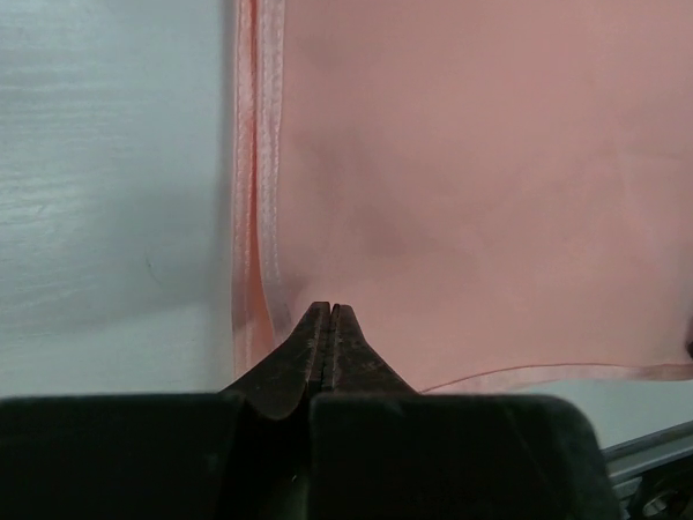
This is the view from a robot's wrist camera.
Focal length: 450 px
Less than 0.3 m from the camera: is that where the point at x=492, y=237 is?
yep

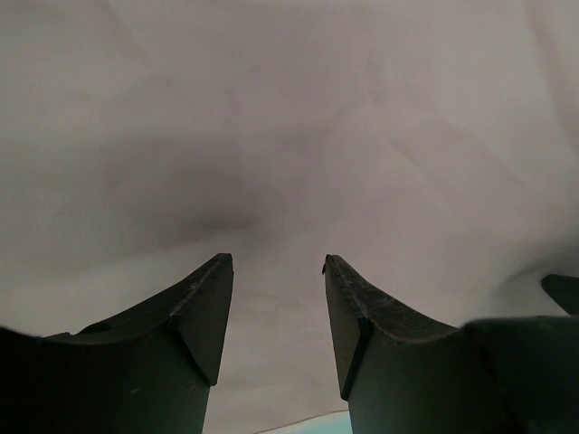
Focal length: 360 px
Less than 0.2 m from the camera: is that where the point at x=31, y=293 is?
yep

